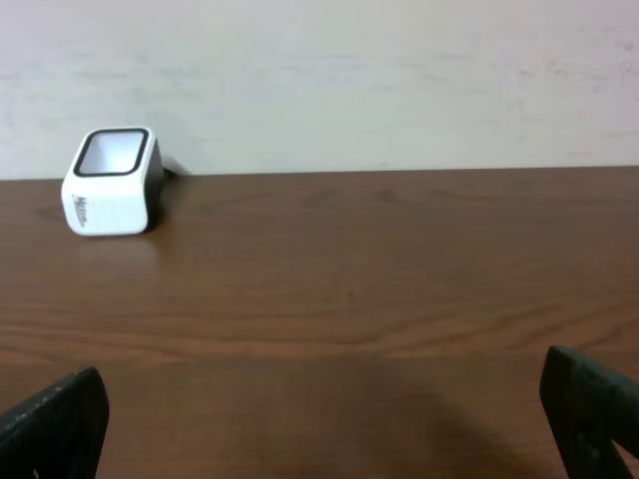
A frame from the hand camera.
> Nearer to camera: pixel (579, 32), or pixel (439, 331)?
pixel (439, 331)
> what is distance of pixel (28, 350) to the camera
I need it in meters.
~0.328 m
> Can you tell me whether pixel (164, 301) or pixel (376, 366) is closer to the camera?
pixel (376, 366)
> Which is the far one, pixel (422, 242) or pixel (618, 60)?
pixel (618, 60)
